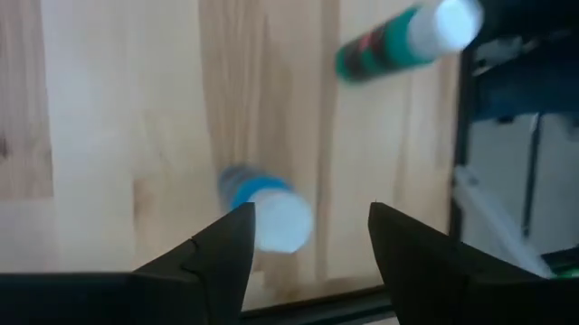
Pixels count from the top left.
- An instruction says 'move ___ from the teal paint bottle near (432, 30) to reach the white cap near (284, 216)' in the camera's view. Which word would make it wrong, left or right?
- Right
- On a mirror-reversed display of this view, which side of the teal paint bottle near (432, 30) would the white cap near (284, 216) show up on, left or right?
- Right
